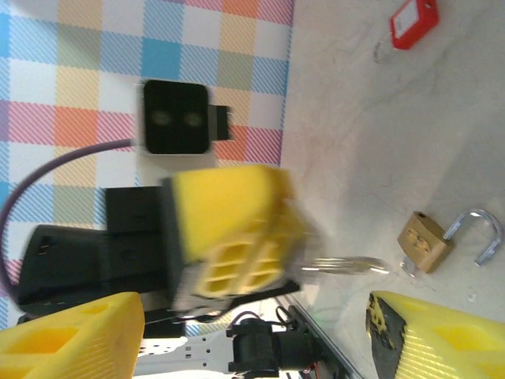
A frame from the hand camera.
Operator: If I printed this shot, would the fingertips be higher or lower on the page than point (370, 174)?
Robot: The fingertips are lower in the shot.
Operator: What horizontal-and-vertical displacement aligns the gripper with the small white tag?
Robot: That's 0.165 m to the right and 0.093 m up.
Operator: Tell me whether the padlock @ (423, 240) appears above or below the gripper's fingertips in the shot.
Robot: In the shot, the padlock @ (423, 240) is above the gripper's fingertips.
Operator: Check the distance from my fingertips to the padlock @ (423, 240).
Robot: I estimate 0.261 m.
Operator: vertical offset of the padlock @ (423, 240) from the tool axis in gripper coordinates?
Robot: The gripper's vertical error to the padlock @ (423, 240), expressed in its own frame, is 0.100 m down.
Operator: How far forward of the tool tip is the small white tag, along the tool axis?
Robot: Roughly 0.306 m.
